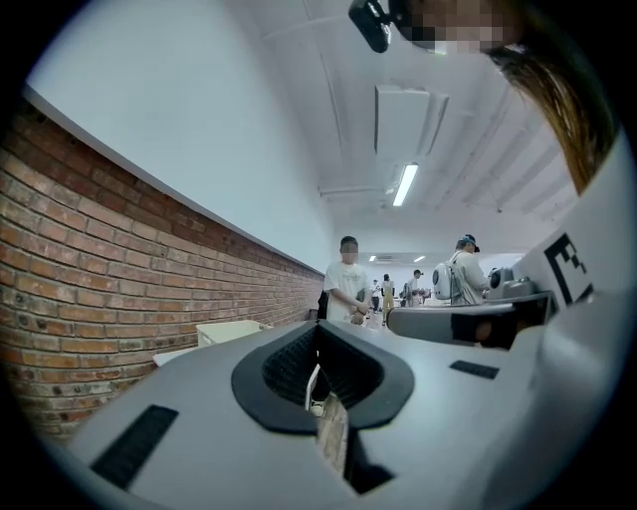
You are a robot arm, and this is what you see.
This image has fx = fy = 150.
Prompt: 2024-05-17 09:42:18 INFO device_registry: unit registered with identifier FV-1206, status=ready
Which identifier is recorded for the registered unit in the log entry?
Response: The identifier recorded in the log entry is FV-1206.

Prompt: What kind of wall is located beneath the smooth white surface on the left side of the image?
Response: A brick wall

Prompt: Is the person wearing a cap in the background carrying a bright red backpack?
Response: No, the item on that person's back is white or pale in colour, not bright red.

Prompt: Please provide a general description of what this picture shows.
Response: The picture is a fisheye view of a bright indoor room with a brick wall on the left, several people in the background, and a pale device with a dark central opening in the foreground.

Prompt: In this picture, how far from the camera is the point near (228, 332) in centimeters? Just the number.
Response: 67

Prompt: is the spot at (309, 203) more distant from the lens than the spot at (444, 240)
True or false?
Response: False

